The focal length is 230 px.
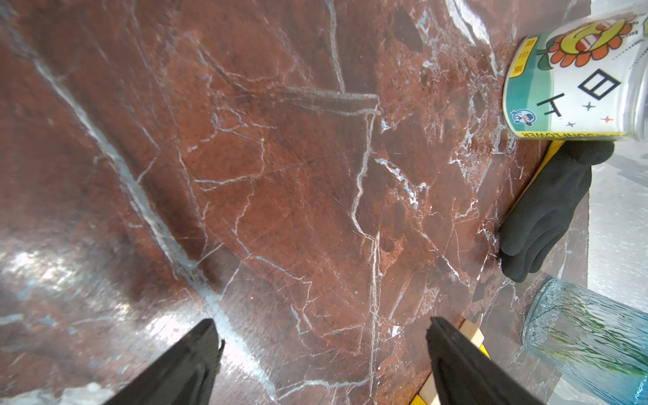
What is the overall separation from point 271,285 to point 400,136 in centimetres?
11.6

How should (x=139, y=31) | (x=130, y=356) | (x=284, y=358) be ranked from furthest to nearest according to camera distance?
(x=284, y=358)
(x=130, y=356)
(x=139, y=31)

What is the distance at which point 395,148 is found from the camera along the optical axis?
148 mm

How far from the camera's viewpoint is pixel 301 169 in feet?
0.39

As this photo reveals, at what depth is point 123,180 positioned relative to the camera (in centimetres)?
8.6

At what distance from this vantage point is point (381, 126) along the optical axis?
138mm

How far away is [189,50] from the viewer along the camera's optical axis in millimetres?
87

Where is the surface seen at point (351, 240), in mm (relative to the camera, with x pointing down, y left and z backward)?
(23, -18, -146)

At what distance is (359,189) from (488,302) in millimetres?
248

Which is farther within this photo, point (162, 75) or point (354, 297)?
point (354, 297)

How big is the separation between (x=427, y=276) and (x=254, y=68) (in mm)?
192

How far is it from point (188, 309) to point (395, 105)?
0.501 ft

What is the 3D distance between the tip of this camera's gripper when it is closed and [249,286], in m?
0.05

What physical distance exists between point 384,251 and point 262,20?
143 millimetres

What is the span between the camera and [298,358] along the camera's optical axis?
0.15m

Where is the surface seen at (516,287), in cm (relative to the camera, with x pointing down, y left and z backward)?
(10.7, -26.0, -30.4)

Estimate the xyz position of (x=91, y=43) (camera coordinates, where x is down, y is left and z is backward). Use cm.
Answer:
(-4.9, 7.6, -7.4)

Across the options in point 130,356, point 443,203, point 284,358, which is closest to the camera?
point 130,356

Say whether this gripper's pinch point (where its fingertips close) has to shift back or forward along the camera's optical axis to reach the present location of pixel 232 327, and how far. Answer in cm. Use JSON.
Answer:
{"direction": "forward", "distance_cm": 2.4}

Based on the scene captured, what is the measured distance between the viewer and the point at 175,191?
9.5 centimetres

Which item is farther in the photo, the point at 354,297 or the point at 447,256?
the point at 447,256

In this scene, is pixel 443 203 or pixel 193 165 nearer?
pixel 193 165

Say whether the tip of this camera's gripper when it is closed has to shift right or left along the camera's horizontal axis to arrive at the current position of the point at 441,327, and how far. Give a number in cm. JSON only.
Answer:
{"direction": "right", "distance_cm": 4.4}

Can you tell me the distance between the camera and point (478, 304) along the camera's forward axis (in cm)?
25.9

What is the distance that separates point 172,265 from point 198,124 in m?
0.06

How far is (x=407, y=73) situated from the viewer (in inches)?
5.48

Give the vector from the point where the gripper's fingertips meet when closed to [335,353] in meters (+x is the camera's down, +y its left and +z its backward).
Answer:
(0.051, -0.009, -0.066)
